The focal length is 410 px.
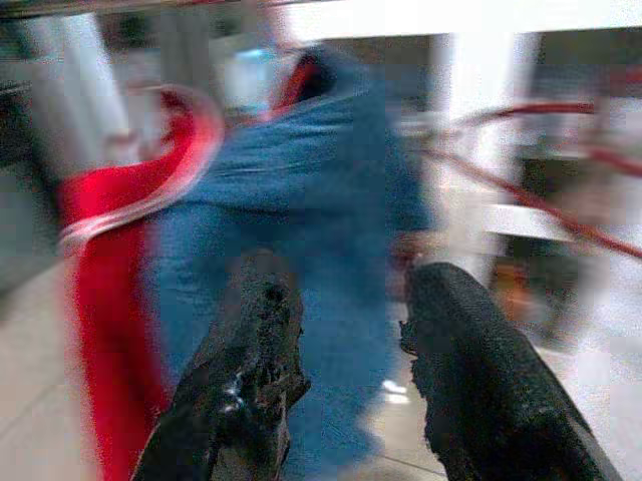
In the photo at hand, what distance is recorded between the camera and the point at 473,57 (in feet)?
2.198

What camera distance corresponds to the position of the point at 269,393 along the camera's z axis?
0.064 meters

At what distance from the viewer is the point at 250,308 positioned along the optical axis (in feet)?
0.232

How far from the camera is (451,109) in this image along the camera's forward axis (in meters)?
0.726

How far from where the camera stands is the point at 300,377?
0.079 metres

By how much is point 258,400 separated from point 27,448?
111.6cm

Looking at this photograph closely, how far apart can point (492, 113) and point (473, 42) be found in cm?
12.5

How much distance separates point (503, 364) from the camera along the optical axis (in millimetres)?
62

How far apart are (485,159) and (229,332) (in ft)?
2.571

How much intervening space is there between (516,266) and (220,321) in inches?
38.51

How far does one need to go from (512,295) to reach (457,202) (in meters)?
0.298

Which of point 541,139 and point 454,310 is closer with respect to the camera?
point 454,310

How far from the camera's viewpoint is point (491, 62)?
0.664 meters

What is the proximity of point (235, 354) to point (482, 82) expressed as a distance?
74.3cm

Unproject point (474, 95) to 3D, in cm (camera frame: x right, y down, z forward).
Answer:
(26.6, -24.9, 70.2)

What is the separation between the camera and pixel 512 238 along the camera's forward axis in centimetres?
87.8

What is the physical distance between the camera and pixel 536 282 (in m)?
0.932

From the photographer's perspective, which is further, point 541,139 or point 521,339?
point 541,139

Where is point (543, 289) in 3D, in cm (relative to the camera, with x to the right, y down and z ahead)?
(50.7, 12.0, 92.4)

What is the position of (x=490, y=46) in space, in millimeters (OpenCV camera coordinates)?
(272, -312, 652)
